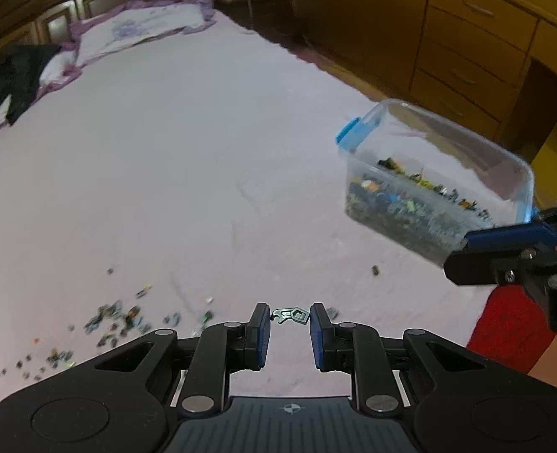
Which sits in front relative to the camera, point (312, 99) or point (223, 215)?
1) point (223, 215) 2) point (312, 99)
1
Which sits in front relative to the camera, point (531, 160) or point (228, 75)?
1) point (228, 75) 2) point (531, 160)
1
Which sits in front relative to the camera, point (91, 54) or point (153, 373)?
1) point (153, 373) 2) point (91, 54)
1
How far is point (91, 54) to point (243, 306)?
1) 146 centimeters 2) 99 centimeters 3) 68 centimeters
1
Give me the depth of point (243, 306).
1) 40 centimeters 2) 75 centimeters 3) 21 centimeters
1
